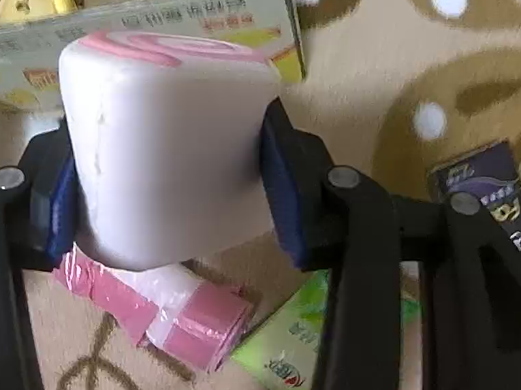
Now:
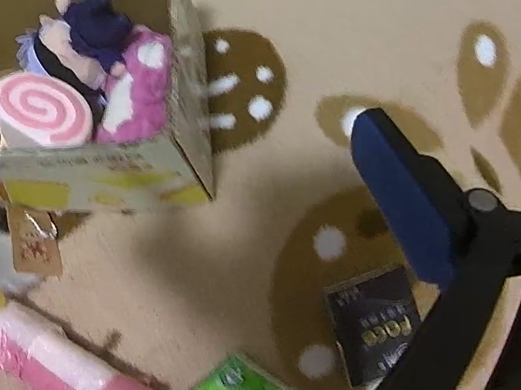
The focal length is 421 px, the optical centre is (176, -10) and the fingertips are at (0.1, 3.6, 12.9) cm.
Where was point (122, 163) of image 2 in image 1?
[221, 14]
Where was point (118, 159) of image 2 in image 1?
[216, 8]
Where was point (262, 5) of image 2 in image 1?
out of view
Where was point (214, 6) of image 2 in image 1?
out of view
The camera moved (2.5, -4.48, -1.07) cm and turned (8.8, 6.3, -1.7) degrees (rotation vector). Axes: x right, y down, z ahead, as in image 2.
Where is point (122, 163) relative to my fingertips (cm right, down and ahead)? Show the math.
In image 1: (221, 14)
Lens distortion: too large to triangulate
Depth by eye ≈ 19.5 cm
Right of the camera ≈ -2.7 cm
Down from the camera ≈ 8.6 cm
From the fingertips = (right, down, depth) - fingertips = (-2.7, 8.6, 19.5) - (0.1, 3.6, 12.9) = (-2.8, 5.0, 6.6) cm
Between the fingers? no
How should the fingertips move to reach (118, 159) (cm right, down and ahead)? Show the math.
In image 1: (216, 8)
Lens distortion: too large to triangulate
Depth by eye ≈ 19.2 cm
Right of the camera ≈ -2.9 cm
Down from the camera ≈ 8.3 cm
From the fingertips = (right, down, depth) - fingertips = (-2.9, 8.3, 19.2) - (0.1, 3.6, 12.9) = (-3.0, 4.7, 6.3) cm
Between the fingers? no
